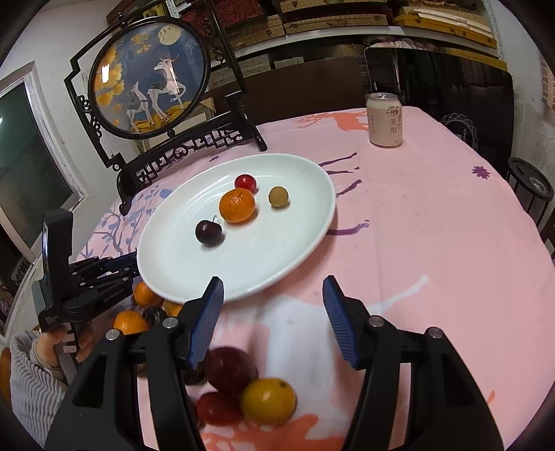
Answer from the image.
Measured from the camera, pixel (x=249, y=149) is 459 mm away.
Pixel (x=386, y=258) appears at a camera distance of 175 mm.
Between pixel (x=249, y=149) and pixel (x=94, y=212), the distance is 1198 mm.
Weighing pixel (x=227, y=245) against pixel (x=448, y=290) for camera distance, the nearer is pixel (x=448, y=290).
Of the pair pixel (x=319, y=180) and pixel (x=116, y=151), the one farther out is pixel (x=116, y=151).
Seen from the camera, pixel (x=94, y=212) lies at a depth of 985 mm.
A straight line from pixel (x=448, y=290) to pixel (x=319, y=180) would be 187 mm long.
